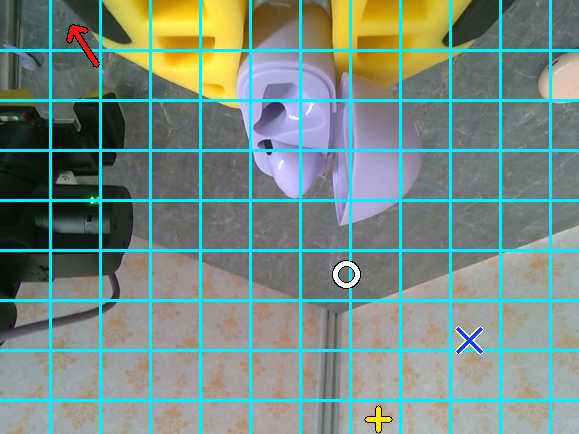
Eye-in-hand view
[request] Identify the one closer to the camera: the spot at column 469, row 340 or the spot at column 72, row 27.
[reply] The spot at column 72, row 27
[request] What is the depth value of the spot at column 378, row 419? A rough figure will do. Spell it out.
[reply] Twenty-seven inches
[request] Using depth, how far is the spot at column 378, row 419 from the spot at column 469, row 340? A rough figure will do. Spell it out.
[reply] Ten inches
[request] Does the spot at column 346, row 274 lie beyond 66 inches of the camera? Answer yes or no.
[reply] No
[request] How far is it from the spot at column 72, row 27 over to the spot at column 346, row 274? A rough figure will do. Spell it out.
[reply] Twenty-two inches
